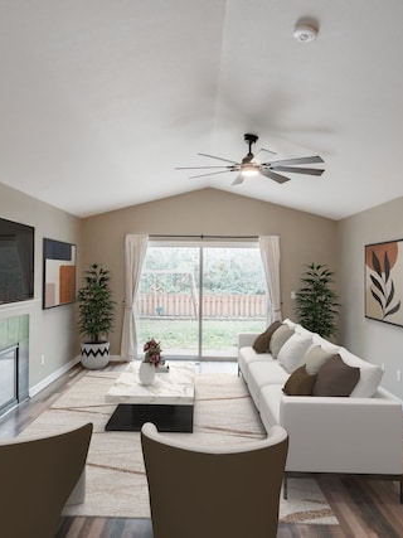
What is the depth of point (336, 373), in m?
2.879
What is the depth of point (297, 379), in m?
3.037
